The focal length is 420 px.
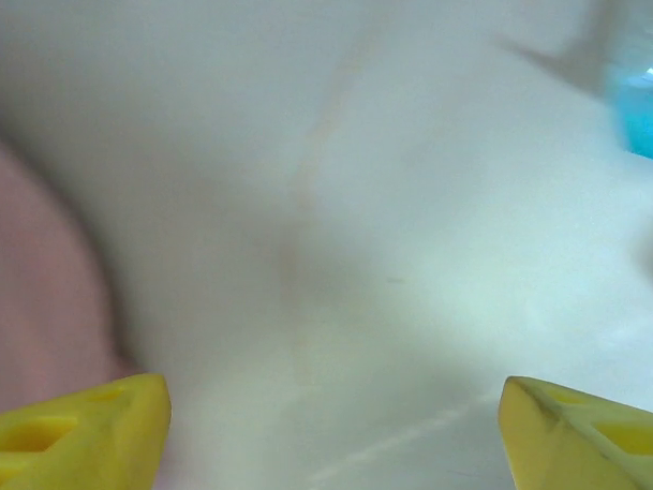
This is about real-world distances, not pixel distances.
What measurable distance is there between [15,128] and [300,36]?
134 mm

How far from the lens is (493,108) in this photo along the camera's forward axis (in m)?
0.136

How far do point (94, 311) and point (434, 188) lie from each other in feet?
0.486

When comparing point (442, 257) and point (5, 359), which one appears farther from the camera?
point (5, 359)

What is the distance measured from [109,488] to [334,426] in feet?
0.371

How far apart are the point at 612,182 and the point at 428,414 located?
10.4 centimetres

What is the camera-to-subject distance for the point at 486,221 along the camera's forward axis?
0.143m

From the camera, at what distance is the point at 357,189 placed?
0.498 ft

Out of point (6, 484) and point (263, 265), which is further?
point (263, 265)

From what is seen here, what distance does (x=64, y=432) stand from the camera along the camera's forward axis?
0.071 metres

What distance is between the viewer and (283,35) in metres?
0.149

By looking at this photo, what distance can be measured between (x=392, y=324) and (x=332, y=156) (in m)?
0.066

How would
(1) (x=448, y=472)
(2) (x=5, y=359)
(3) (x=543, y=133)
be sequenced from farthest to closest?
(2) (x=5, y=359)
(1) (x=448, y=472)
(3) (x=543, y=133)

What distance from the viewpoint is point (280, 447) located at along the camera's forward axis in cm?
18.1

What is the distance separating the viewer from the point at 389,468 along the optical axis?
170 millimetres

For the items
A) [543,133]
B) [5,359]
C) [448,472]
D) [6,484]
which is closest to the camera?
[6,484]

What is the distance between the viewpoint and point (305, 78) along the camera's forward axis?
0.491ft

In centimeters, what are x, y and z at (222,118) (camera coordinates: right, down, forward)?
(-3.9, -4.8, 16.0)

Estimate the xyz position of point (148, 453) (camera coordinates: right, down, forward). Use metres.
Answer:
(-0.037, 0.043, 0.086)

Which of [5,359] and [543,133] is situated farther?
[5,359]

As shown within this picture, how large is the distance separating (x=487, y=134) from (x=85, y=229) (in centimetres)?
16.8

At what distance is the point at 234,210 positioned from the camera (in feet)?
0.542

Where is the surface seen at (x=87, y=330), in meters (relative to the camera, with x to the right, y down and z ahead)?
(-0.104, 0.037, 0.182)
